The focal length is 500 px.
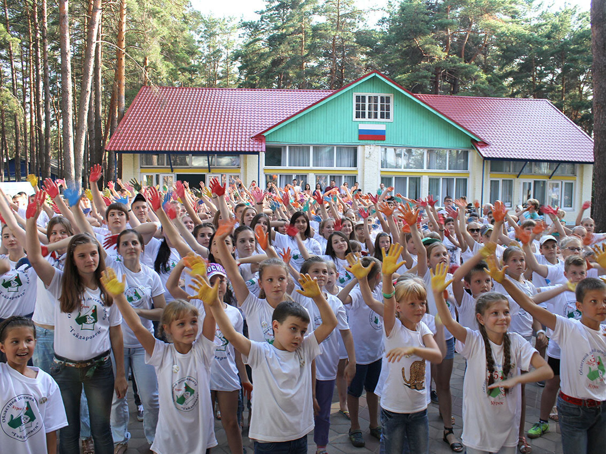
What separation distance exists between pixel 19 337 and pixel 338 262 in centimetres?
307

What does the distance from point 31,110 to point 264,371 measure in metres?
31.8

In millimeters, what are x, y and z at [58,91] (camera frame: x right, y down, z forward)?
(-17275, -9608, 35062)

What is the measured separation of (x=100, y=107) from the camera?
67.7 feet

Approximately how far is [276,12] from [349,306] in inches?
1401

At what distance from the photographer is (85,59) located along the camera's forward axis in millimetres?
14578

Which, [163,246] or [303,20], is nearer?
[163,246]

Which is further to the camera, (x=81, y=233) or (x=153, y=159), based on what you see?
(x=153, y=159)

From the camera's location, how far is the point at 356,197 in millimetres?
11031

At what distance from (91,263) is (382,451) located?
2337 millimetres

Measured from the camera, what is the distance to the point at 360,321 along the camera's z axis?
169 inches

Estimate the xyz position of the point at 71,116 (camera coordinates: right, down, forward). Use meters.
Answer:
(-6.68, -3.20, 14.29)

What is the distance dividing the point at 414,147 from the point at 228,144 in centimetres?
889

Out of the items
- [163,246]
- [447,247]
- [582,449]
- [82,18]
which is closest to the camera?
[582,449]

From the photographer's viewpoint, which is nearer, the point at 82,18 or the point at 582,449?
the point at 582,449

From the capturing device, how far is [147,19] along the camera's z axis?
1841cm

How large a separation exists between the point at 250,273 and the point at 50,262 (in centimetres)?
169

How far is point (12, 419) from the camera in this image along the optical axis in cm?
271

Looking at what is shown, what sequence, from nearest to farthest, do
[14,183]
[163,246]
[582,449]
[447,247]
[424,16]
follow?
[582,449]
[163,246]
[447,247]
[14,183]
[424,16]

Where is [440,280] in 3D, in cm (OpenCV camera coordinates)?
(85, 33, 305)

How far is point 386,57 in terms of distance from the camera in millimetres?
33062

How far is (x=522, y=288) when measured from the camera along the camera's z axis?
4352 mm

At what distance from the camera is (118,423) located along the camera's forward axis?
3.75 meters
